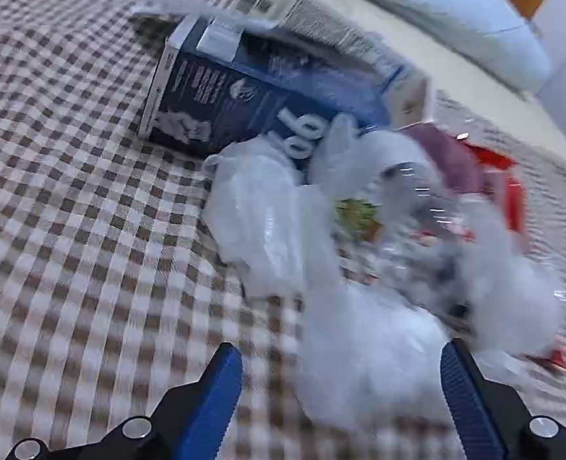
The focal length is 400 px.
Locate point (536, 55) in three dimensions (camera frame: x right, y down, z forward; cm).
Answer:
(79.9, -59.0, 103.4)

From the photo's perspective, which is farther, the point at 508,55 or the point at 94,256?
the point at 508,55

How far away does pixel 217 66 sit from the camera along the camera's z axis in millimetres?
170

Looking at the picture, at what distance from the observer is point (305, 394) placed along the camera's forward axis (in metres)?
0.136

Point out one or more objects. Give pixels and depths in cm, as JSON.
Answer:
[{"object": "dark blue carton", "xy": [241, 97], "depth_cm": 18.0}]

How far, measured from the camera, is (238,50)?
18.3 cm

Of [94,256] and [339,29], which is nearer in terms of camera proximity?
[94,256]

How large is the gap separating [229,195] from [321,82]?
75mm

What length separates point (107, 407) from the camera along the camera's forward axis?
0.115m

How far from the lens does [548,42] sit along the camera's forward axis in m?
1.610

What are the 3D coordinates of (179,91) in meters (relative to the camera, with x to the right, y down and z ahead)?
(-0.050, -0.065, 0.179)

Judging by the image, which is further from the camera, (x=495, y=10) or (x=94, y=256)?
(x=495, y=10)

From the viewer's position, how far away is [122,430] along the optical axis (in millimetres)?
70

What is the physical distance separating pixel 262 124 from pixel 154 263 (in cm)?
8.2

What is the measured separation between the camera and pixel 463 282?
159mm

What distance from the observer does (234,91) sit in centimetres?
17.9

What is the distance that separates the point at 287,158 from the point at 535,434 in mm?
163

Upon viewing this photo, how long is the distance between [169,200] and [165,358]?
0.254 ft
